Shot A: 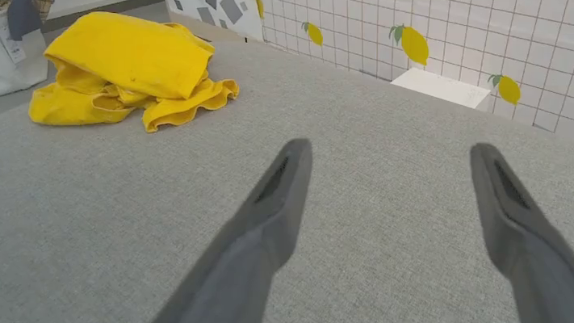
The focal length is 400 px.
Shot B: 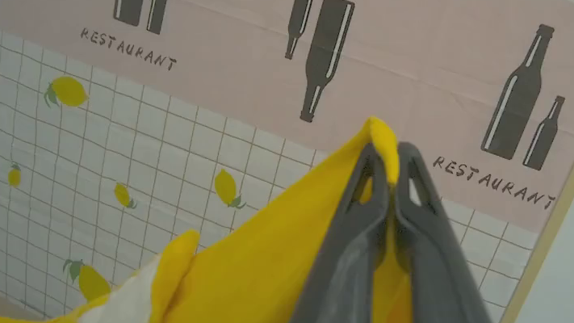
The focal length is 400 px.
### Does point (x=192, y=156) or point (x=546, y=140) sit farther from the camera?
point (x=192, y=156)

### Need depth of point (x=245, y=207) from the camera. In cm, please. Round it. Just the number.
66

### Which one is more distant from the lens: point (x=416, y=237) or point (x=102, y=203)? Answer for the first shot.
point (x=102, y=203)

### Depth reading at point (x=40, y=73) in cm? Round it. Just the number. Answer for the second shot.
75

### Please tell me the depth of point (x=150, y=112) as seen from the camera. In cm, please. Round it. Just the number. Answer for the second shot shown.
68

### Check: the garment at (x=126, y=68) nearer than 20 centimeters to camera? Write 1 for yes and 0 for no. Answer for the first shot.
0

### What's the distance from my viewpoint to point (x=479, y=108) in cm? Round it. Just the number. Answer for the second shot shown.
48

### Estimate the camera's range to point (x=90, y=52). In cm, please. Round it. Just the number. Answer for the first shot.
42

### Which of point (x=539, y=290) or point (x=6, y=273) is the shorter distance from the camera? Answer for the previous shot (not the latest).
point (x=539, y=290)

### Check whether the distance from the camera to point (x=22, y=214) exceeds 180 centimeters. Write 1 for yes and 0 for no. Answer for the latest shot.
0

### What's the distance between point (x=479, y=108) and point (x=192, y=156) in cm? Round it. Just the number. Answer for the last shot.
44

